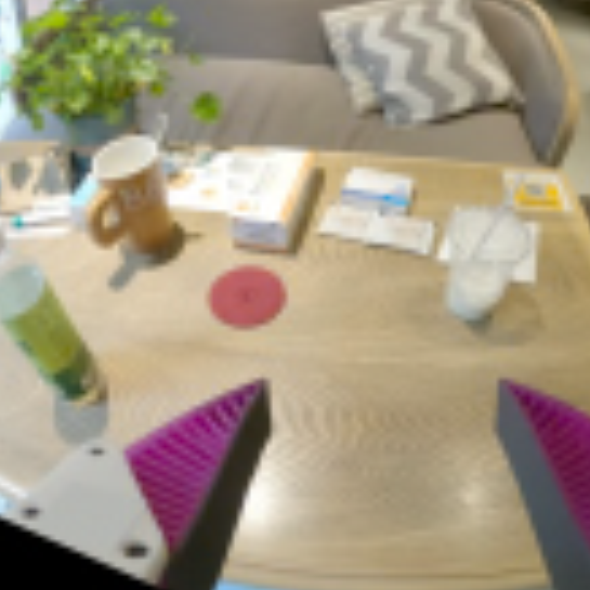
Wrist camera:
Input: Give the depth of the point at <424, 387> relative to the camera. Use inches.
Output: Along the camera's viewing axis, the point at <424, 387> is 17.9 in out.
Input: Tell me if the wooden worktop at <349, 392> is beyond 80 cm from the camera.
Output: no
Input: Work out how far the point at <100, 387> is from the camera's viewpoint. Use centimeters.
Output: The estimated depth of the point at <100, 387> from the camera is 46.6 cm.
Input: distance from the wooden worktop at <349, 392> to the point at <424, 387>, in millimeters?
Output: The point at <424, 387> lies at a distance from the wooden worktop at <349, 392> of about 75 mm.
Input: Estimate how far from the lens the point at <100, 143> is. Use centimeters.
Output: Seen from the camera, the point at <100, 143> lies at a depth of 67.6 cm.
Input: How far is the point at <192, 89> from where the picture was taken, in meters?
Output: The z-distance from the camera to the point at <192, 89> is 1.361 m.
